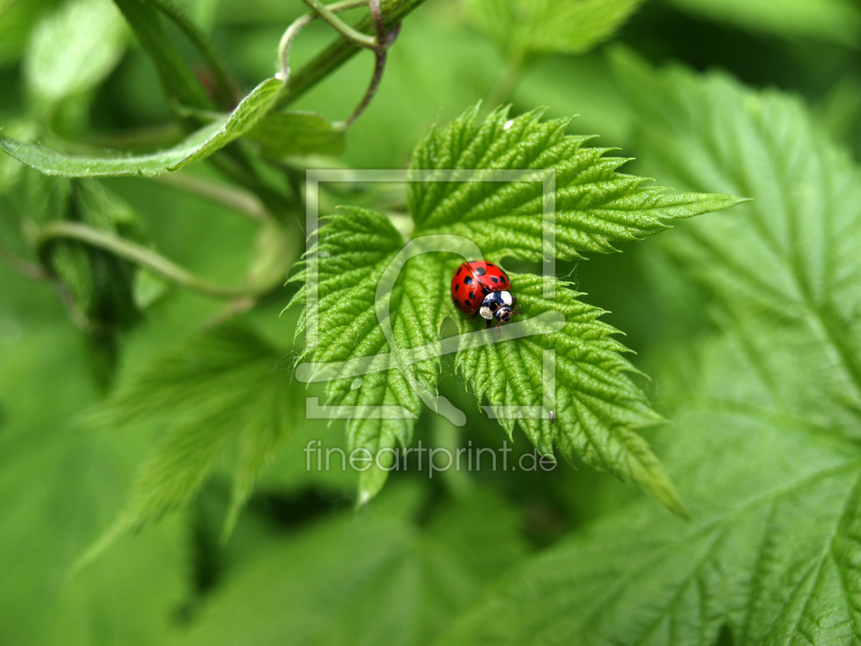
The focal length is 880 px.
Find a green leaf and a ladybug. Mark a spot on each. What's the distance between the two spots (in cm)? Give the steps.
Green leaf: at (497, 232), depth: about 8.8 cm
Ladybug: at (483, 291), depth: about 8.4 cm
Offset in the image plane: about 0.6 cm
Depth offset = 8.8 - 8.4 = 0.4 cm
Total distance = sqrt(offset in the image plane^2 + depth offset^2) = sqrt(0.6^2 + 0.4^2) = 0.7 cm
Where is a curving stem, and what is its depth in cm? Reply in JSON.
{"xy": [136, 258], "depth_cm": 10.9}
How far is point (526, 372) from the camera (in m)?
0.082
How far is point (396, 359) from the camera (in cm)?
8.2
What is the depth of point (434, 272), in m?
0.090
